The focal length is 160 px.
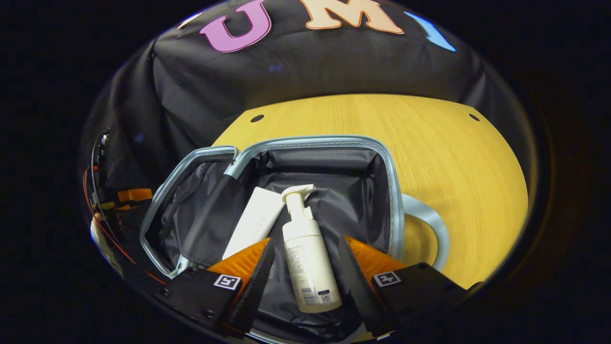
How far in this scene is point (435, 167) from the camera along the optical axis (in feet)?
0.677

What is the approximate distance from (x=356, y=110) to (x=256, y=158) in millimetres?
336

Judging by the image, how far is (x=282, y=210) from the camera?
0.221 m

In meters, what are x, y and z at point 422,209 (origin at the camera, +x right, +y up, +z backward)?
(0.161, -0.053, -0.161)

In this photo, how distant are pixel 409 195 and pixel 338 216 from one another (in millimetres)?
116

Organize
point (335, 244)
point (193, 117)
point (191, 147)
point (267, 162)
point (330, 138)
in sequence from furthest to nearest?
1. point (191, 147)
2. point (193, 117)
3. point (267, 162)
4. point (330, 138)
5. point (335, 244)

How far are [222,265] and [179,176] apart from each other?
337mm

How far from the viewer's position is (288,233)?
152 millimetres

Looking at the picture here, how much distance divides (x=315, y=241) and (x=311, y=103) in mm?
508

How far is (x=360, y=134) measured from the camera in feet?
1.046

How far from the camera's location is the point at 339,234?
0.181 meters

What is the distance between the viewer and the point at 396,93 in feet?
1.494

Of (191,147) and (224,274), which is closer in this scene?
(224,274)

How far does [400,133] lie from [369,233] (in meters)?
0.271

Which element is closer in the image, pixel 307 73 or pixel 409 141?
pixel 409 141

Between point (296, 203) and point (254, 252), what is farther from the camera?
point (296, 203)

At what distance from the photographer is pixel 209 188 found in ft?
0.858

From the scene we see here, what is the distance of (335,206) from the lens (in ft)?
0.691

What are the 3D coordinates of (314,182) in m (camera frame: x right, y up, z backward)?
(0.015, -0.012, -0.246)

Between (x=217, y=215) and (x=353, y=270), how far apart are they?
0.631 feet

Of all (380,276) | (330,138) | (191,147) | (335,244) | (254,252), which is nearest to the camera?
(380,276)

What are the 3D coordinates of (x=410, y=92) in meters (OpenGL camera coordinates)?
(0.436, 0.397, -0.425)

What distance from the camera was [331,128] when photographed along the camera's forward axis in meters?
0.350
